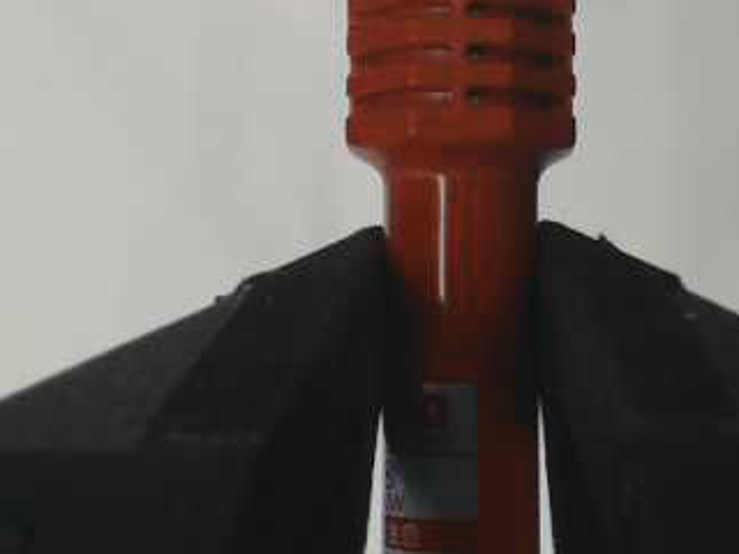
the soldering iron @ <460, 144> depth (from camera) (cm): 14.3
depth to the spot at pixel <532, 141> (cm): 14.5
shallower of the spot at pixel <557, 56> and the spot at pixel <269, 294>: spot at pixel <269, 294>
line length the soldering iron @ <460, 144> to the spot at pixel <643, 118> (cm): 17.2
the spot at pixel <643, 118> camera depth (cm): 30.7
